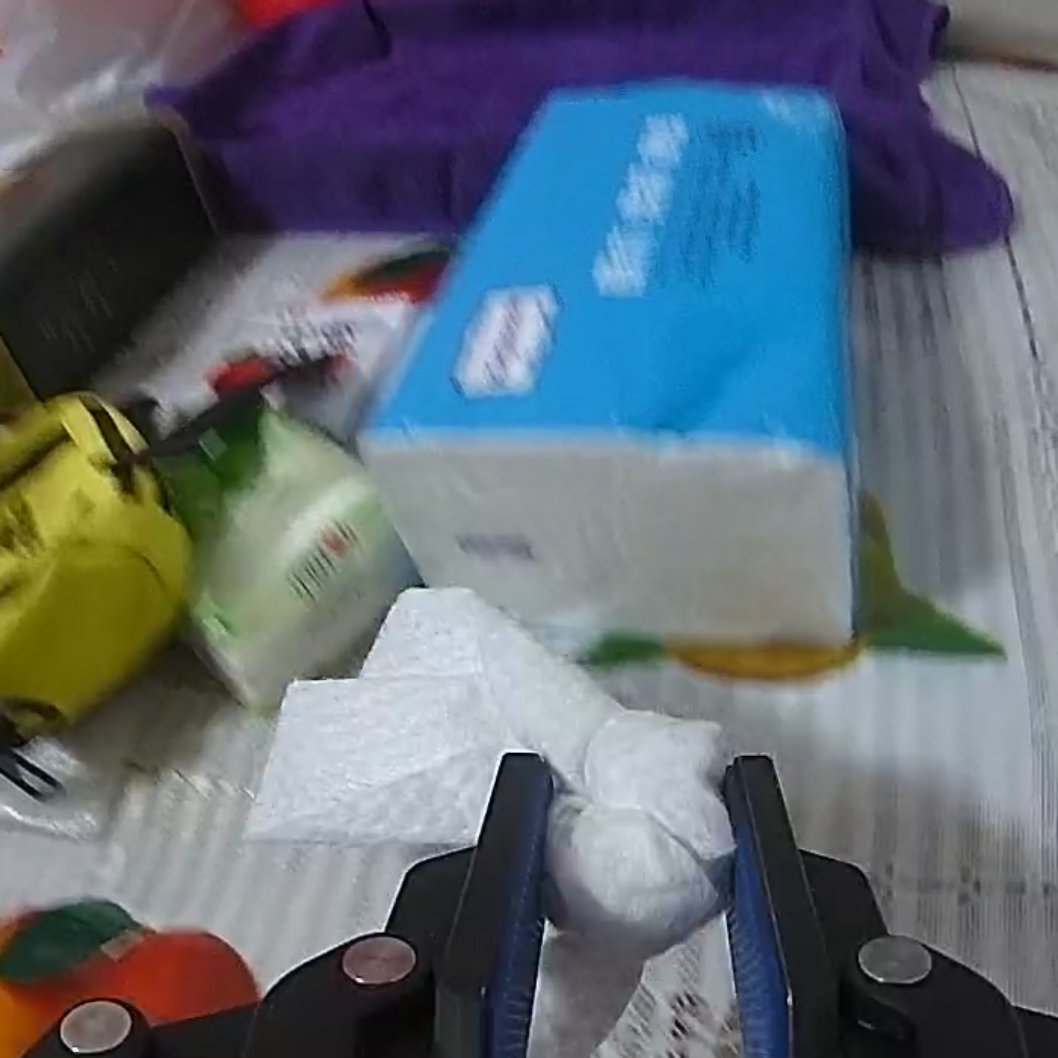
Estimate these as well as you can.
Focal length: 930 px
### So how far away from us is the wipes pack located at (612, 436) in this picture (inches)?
It's 6.0 in away.

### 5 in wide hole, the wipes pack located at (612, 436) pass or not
yes

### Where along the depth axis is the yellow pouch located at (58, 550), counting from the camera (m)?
That's 0.154 m.

